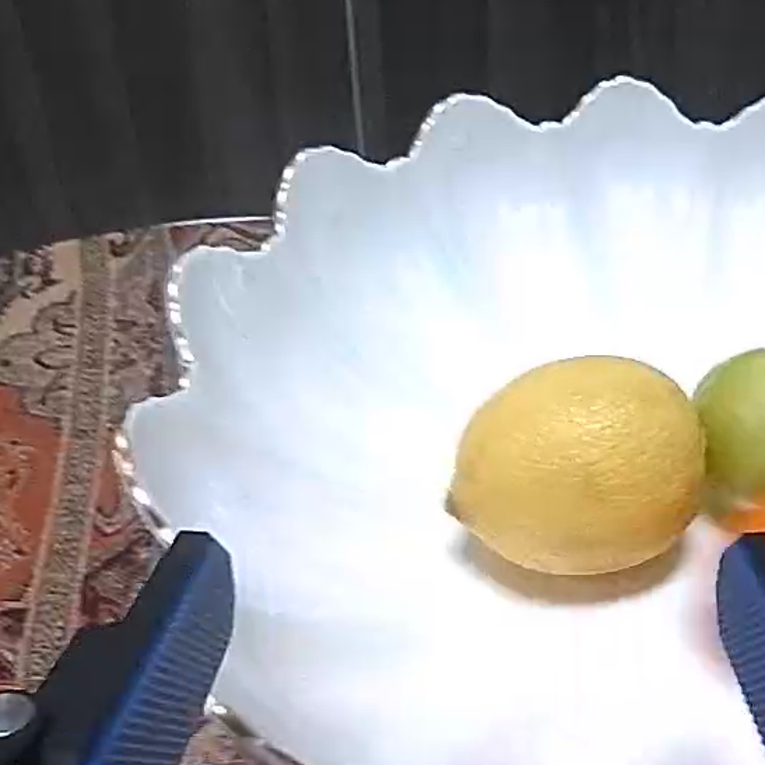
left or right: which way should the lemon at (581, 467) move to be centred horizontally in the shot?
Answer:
left
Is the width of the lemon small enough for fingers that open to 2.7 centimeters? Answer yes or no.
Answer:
no
